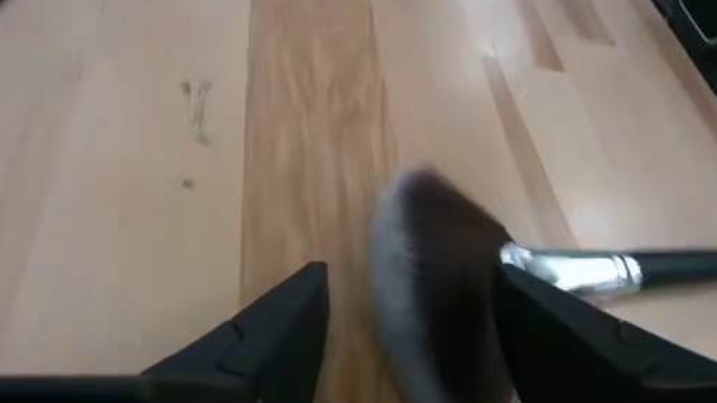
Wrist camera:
The surface at (361,382) vs the surface at (181,17), which is nearer the lens?
(A) the surface at (361,382)
(B) the surface at (181,17)
(A) the surface at (361,382)
Kindly provide the distance between the surface at (358,6) and the surface at (361,382).
(A) 8.9 centimetres
(B) 13.5 centimetres
(B) 13.5 centimetres
The makeup brush seen at (652,271) and the surface at (358,6): which one is nearer to the camera?
(A) the surface at (358,6)
(B) the makeup brush seen at (652,271)
(B) the makeup brush seen at (652,271)
I'm trying to figure out how much farther back the surface at (507,95) is than the surface at (430,327). Any idea?
(A) 10.9 centimetres
(B) 2.2 centimetres
(C) 6.4 centimetres
(D) 3.8 centimetres
(C) 6.4 centimetres
The surface at (423,105) and the surface at (361,322): which one is nearer to the camera?
(A) the surface at (423,105)
(B) the surface at (361,322)
(B) the surface at (361,322)
In the actual world, the surface at (423,105) is how far from the makeup brush seen at (652,271)?
(A) 18.4 centimetres
(B) 6.1 centimetres
(C) 8.8 centimetres
(D) 12.7 centimetres
(C) 8.8 centimetres
